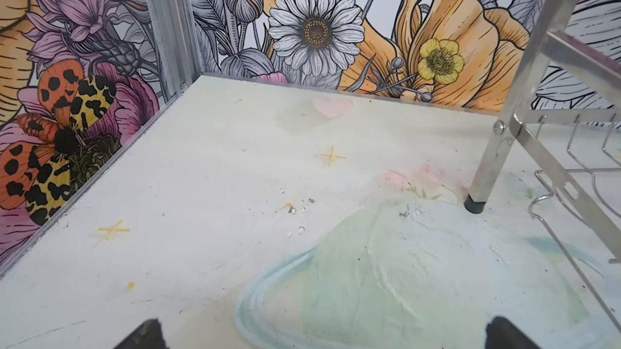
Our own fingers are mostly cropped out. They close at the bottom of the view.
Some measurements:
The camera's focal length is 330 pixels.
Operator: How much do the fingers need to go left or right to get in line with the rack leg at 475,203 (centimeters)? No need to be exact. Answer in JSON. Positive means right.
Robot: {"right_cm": 13}
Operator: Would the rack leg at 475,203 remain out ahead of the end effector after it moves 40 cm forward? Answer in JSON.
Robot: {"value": false}
